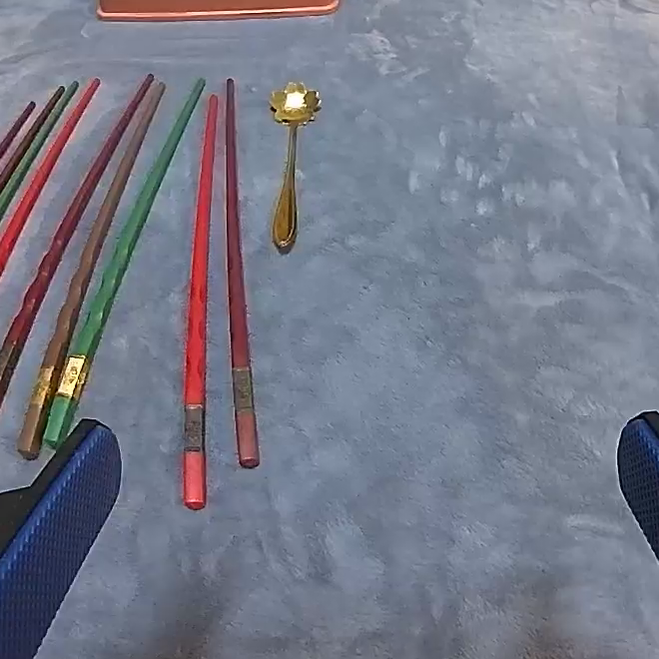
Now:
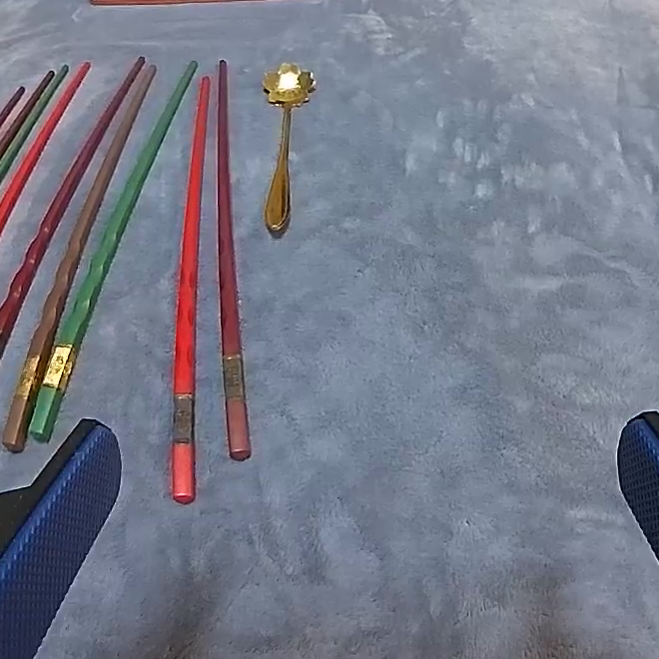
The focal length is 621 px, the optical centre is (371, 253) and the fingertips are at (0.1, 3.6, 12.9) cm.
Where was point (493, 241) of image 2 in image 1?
[494, 258]
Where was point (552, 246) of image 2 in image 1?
[552, 263]
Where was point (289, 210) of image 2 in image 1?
[296, 227]
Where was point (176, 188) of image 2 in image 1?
[185, 204]
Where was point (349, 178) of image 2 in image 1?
[354, 196]
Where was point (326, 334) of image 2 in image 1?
[331, 349]
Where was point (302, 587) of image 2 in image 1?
[309, 591]
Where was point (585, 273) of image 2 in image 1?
[584, 289]
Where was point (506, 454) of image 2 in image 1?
[507, 465]
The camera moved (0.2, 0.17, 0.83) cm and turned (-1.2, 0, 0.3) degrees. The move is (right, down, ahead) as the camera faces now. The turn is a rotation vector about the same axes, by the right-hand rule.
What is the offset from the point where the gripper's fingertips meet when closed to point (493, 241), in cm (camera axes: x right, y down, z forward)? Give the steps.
Match in image 1: (494, 258)
Lens distortion: small
Corrected for the turn = (494, 258) rotated by (1.2, 0, -0.3) degrees = (494, 244)
Shift in y = 244 - 241 = 3 px, too small to triangulate
Estimated depth: about 27.4 cm
Right of the camera = (x - centre x) * depth / focal length = (493 - 371) * 27.4 / 621 = 5.4 cm
Down from the camera = (y - centre y) * depth / focal length = (241 - 253) * 27.4 / 621 = -0.5 cm
From the fingertips = (right, down, depth) - fingertips = (5.4, -0.5, 27.4) - (0.1, 3.6, 12.9) = (5.3, -4.1, 14.5) cm
If I closed now, would that point be between the fingertips? no
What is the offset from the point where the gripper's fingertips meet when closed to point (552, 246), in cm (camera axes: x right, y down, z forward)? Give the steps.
Match in image 1: (552, 263)
Lens distortion: small
Corrected for the turn = (552, 263) rotated by (1.2, 0, -0.3) degrees = (552, 249)
Shift in y = 249 - 246 = 3 px, too small to triangulate
Estimated depth: about 27.4 cm
Right of the camera: about 8.2 cm
Down from the camera: about -0.3 cm
From the fingertips = (right, down, depth) - fingertips = (8.2, -0.3, 27.4) - (0.1, 3.6, 12.9) = (8.1, -3.9, 14.5) cm
If I closed now, would that point be between the fingertips? no
